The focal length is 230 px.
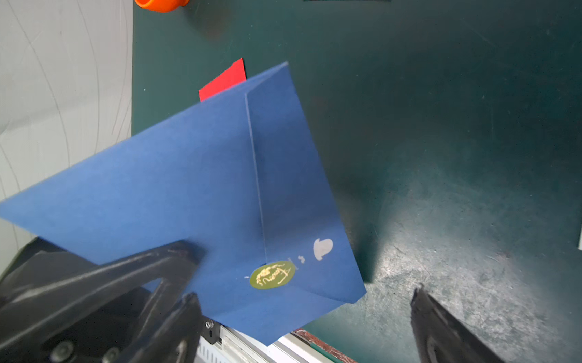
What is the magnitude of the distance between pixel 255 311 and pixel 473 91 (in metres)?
0.235

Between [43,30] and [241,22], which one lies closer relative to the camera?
[241,22]

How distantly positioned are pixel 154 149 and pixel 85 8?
0.626 metres

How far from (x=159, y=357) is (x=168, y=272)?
41 mm

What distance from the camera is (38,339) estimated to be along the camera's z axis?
10.4 centimetres

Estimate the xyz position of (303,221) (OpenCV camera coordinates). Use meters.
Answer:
(0.007, 0.021, 0.131)

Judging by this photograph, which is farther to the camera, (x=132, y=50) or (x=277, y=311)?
(x=132, y=50)

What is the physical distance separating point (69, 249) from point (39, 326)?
3.5 cm

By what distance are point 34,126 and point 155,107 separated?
230 mm

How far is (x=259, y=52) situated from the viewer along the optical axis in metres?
0.309

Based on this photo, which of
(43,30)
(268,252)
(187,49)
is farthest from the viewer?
(43,30)

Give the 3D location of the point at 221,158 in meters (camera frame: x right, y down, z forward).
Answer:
(-0.027, -0.009, 0.093)

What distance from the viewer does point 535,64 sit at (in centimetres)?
15.5

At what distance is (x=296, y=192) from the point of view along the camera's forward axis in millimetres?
116

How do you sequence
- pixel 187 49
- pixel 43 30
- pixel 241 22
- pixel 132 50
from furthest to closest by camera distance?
pixel 132 50, pixel 43 30, pixel 187 49, pixel 241 22

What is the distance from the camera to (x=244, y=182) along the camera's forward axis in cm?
10.2

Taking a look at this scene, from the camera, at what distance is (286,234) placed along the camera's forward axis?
132mm

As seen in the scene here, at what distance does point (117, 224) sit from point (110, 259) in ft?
0.069

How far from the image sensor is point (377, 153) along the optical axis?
223mm

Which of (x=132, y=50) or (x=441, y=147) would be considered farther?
(x=132, y=50)

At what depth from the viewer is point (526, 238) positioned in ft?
0.532

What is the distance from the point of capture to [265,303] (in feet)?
0.571

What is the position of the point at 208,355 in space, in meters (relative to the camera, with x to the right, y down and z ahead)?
(-0.139, 0.278, 0.405)
